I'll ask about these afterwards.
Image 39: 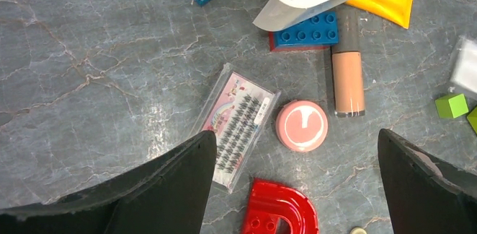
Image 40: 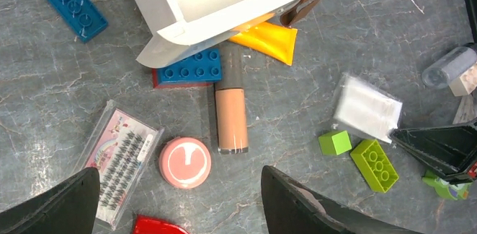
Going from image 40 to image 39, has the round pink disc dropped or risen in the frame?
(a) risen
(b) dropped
a

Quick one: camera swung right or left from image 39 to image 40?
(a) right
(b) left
a

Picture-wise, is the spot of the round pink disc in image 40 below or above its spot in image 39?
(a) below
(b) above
a

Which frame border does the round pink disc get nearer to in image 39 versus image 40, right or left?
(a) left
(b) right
b

